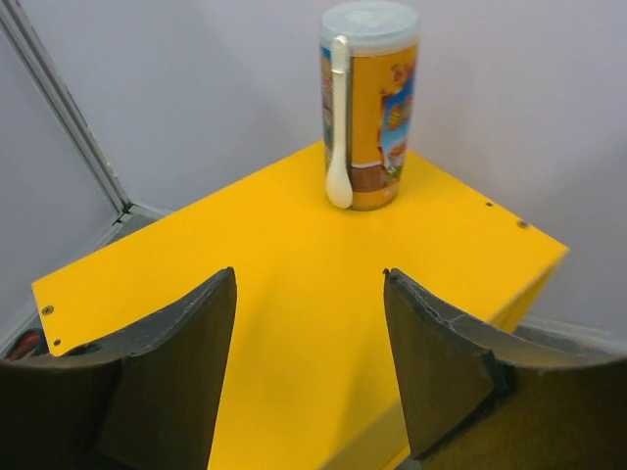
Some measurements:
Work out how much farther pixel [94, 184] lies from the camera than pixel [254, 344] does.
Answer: 22.8 inches
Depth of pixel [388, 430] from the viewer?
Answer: 10.5 inches
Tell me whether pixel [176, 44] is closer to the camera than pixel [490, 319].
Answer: No
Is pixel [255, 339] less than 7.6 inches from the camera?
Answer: No
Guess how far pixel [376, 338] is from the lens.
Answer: 9.8 inches
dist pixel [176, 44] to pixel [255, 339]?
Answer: 17.4 inches
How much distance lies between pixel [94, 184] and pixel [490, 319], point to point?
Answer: 33.3 inches
